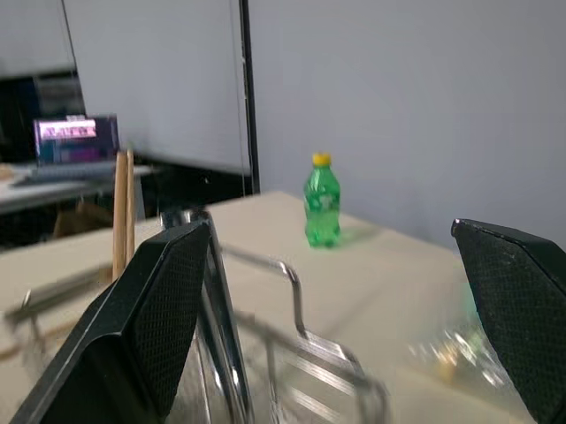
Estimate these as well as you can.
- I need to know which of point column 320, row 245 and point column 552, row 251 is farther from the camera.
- Point column 320, row 245
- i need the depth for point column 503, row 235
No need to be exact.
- 79mm
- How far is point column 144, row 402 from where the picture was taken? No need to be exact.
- 63mm
